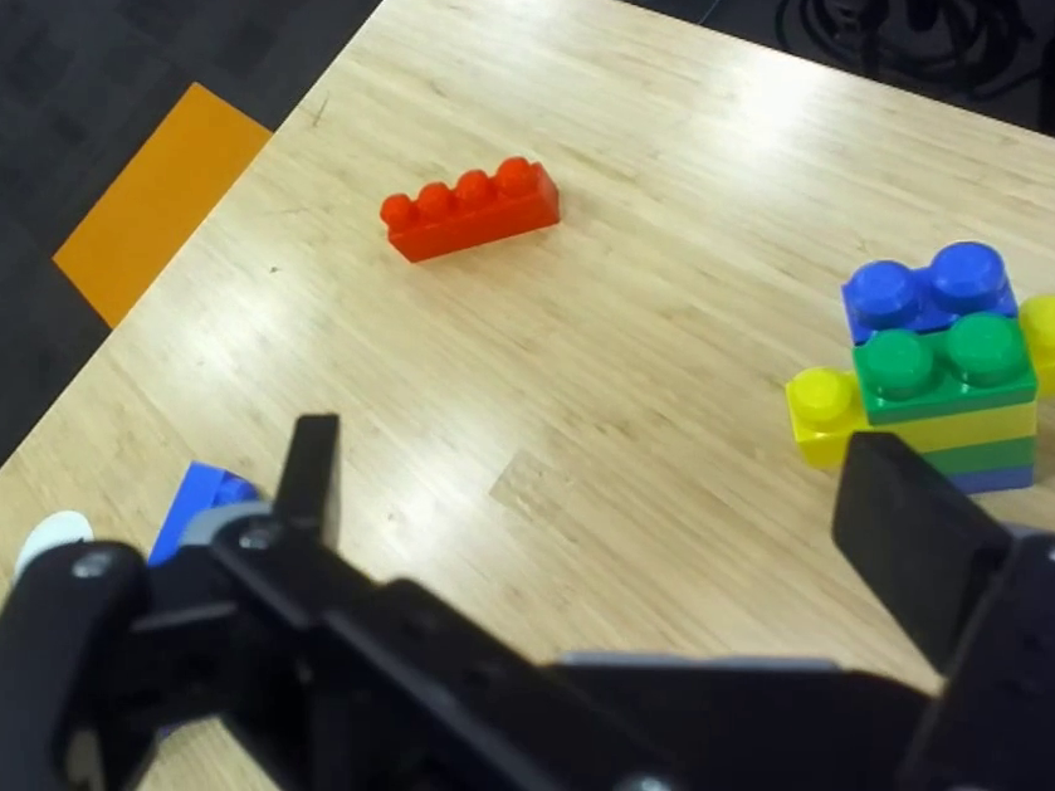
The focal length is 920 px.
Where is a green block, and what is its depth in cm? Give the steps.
Position in the image: (952, 371)
Endpoints: (939, 332), (952, 413)
Size in pixels = √((952 − 939)² + (413 − 332)²) = 82 px
True size ≈ 3.4 cm
Distance from the camera = focal length × true size ÷ size in pixels = 920 × 3.4 ÷ 82 = 38.1 cm
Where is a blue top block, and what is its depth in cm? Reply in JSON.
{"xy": [897, 296], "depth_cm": 39.0}
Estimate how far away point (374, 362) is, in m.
0.727
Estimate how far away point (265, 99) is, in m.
2.438
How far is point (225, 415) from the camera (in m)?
0.782
